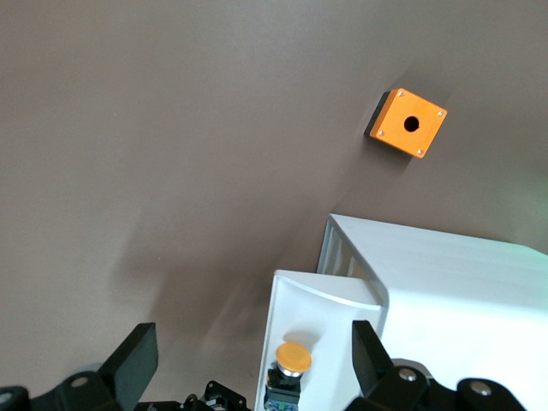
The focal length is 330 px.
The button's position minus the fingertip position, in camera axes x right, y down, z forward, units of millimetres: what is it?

(26, 89, 157)

